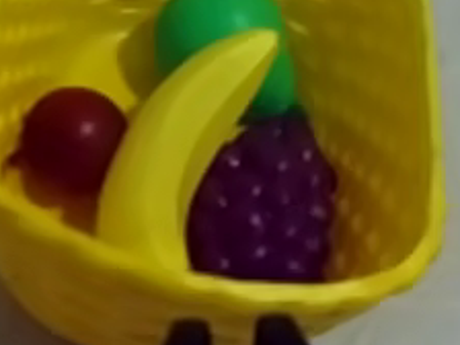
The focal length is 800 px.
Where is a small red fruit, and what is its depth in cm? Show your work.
Position in the image: (72, 134)
Opposite edges: (49, 181), (90, 89)
Size in pixels = √((90 − 49)² + (181 − 89)²) = 101 px
Actual size ≈ 4.5 cm
Depth = focal length × actual size ÷ size in pixels = 800 × 4.5 ÷ 101 = 35.6 cm
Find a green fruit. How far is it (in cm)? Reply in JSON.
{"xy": [214, 21], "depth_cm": 38.0}
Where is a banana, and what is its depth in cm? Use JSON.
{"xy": [179, 144], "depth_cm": 33.1}
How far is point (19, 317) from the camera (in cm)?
33.4
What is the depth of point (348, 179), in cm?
36.6
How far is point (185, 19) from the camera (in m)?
0.384
